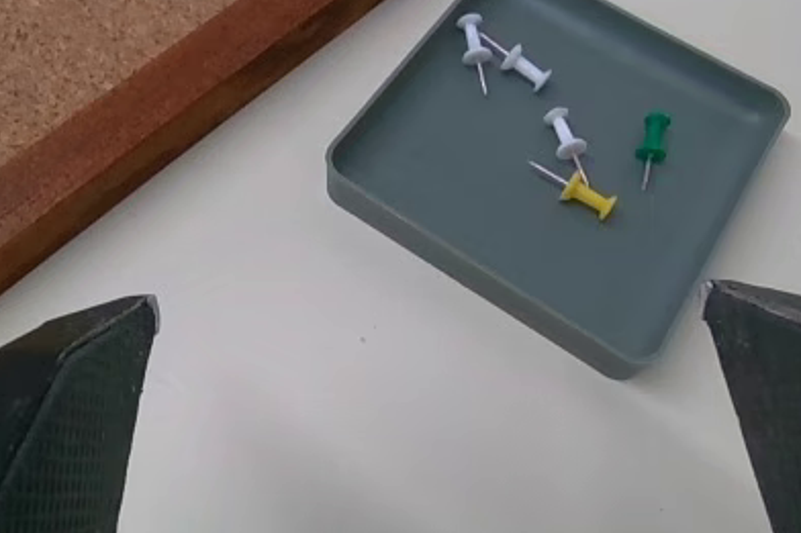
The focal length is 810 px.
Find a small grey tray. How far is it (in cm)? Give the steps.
Location: (428, 164)
Opposite edges: (397, 71), (714, 245)
Apparent span = sqrt((714 - 397)**2 + (245 - 71)**2) = 362 px
True span ~ 9.0 cm
Distance = focal length * true span / apparent span = 810 * 9.0 / 362 = 20.1 cm
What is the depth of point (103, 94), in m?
0.195
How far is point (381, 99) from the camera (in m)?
0.201
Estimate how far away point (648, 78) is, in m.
0.218
